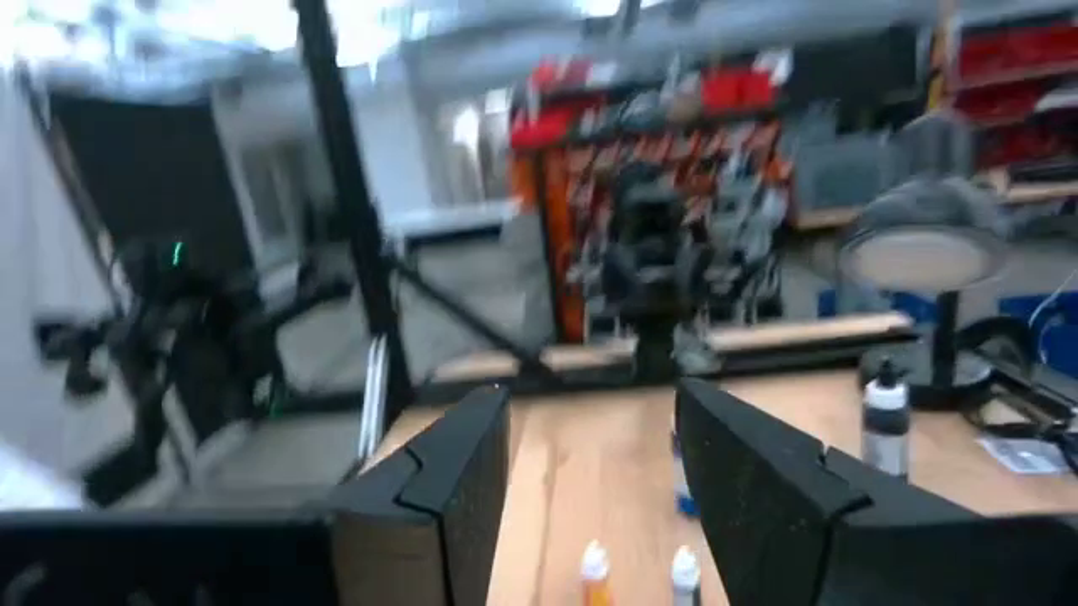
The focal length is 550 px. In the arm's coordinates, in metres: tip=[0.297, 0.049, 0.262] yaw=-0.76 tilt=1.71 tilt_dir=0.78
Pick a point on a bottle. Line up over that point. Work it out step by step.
Bottle: pixel (885, 421)
Where the gripper would land: below the picture
Error right in the picture ~ 0.244 m
Error up in the picture ~ 0.314 m
Picture right, in the arm's axes = (cos(yaw), sin(yaw)) = (cos(-0.76), sin(-0.76)) = (0.725, -0.689)
Picture up, in the arm's axes = (-sin(yaw), cos(yaw)) = (0.689, 0.725)
Move = error right * picture right + error up * picture up = 0.244 * (0.725, -0.689) + 0.314 * (0.689, 0.725) = (0.393, 0.060) m
Goal = tip + move = (0.297, 0.049) + (0.393, 0.060) = (0.690, 0.109) m
Length of the move = sqrt(0.393**2 + 0.060**2) = 0.398 m
Lined up already (within 0.02 m)? 0.398 >= 0.02, so no
